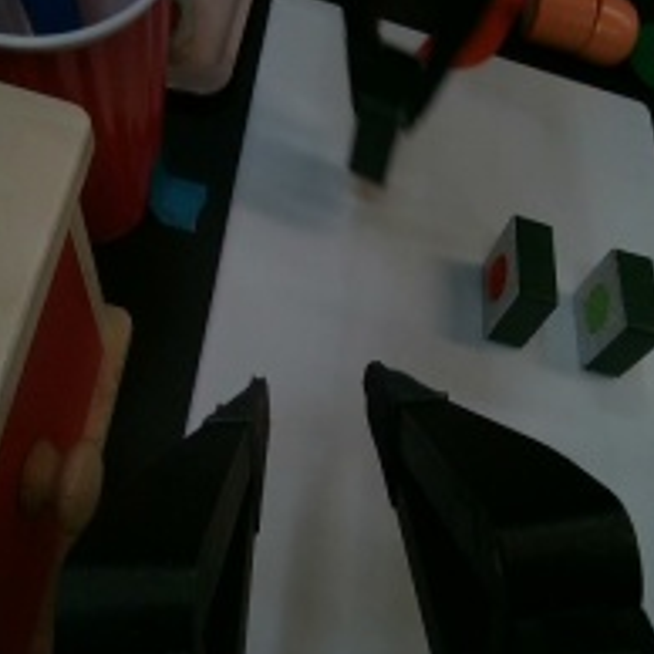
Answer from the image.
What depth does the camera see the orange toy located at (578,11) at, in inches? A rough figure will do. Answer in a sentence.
Relative to the camera, the orange toy located at (578,11) sits at a depth of 14 inches.

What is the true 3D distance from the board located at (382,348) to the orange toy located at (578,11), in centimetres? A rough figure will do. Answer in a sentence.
The real-world distance between the board located at (382,348) and the orange toy located at (578,11) is approximately 23 centimetres.

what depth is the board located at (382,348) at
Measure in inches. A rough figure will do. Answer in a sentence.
The board located at (382,348) lies at roughly 10 inches from the camera.

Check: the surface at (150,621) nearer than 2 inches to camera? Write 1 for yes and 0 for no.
0

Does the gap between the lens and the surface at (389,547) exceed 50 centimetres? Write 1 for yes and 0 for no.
0

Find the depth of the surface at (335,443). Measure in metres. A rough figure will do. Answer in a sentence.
Along the camera's viewing axis, the surface at (335,443) is 0.24 metres out.

